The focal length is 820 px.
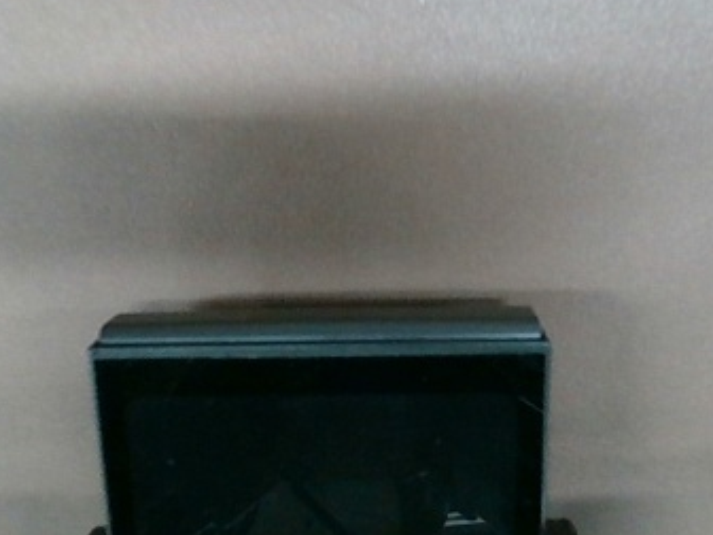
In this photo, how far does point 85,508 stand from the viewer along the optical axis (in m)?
0.163

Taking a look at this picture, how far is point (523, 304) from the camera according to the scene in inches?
5.74

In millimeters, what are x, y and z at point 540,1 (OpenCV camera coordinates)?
(30, -43, 132)

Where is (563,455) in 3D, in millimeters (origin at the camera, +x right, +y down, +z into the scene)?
(39, 35, 153)

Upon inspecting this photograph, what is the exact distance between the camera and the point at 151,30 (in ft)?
0.453

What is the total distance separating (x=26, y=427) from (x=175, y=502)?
0.045m

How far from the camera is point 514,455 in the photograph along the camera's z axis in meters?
0.127

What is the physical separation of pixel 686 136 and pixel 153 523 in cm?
10.8

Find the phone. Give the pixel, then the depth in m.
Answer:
(323, 459), 0.128 m

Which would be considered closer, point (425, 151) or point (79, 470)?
point (425, 151)

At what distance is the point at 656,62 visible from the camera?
0.436 ft

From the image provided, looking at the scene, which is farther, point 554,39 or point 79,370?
point 79,370

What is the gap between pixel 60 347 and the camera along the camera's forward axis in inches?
6.09

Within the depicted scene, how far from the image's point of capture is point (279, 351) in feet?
0.410

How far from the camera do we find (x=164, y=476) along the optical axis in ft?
0.428

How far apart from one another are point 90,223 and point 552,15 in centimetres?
8.8
